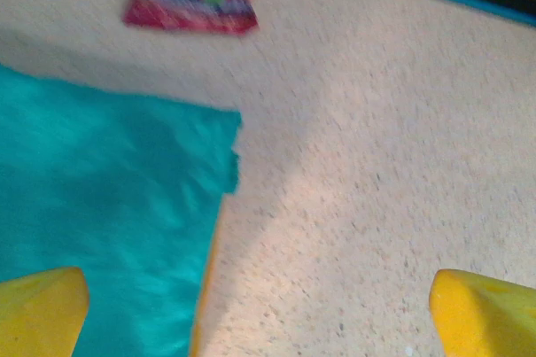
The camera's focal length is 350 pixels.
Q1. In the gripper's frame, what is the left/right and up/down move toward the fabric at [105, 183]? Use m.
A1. left 0.082m, down 0.022m

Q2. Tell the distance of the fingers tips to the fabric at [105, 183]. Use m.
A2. approximately 0.124m

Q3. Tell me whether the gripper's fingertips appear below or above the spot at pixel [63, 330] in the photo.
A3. above

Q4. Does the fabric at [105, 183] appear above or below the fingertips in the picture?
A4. above

